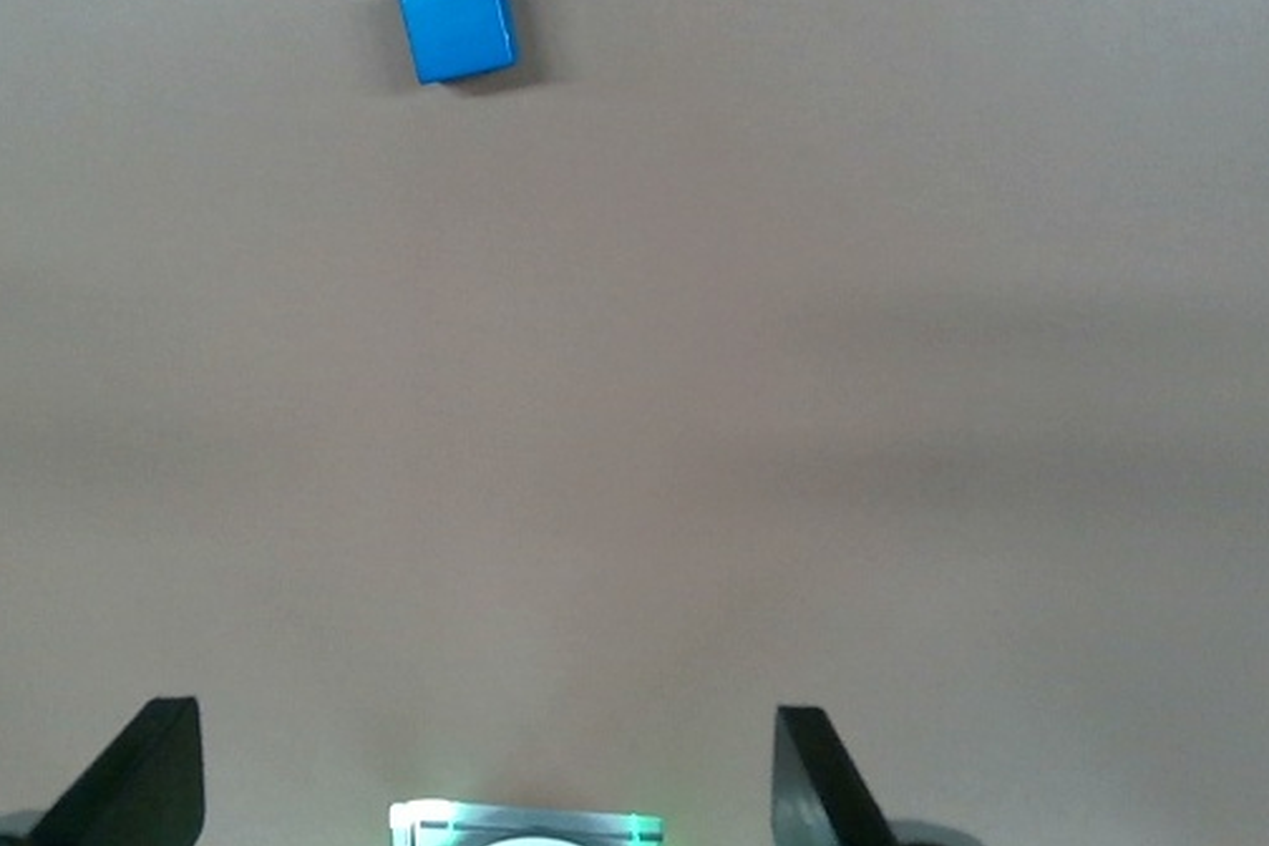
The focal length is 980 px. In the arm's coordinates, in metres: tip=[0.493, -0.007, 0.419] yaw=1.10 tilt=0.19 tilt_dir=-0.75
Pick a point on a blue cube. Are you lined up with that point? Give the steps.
Blue cube: at (459, 13)
Where the gripper would land: (573, 262)
Gap right in the picture: about -0.053 m
Gap up in the picture: about 0.133 m
Picture right, in the arm's axes = (cos(yaw), sin(yaw)) = (cos(1.10), sin(1.10)) = (0.454, 0.891)
Picture up, in the arm's axes = (-sin(yaw), cos(yaw)) = (-0.891, 0.454)
Move = gap right * picture right + gap up * picture up = -0.053 * (0.454, 0.891) + 0.133 * (-0.891, 0.454) = (-0.143, 0.013) m
Goal = tip + move = (0.493, -0.007) + (-0.143, 0.013) = (0.350, 0.006) m
Length of the move = sqrt((-0.143)^2 + 0.013^2) = 0.144 m
Lined up (within 0.02 m)? 0.144 >= 0.02, so no
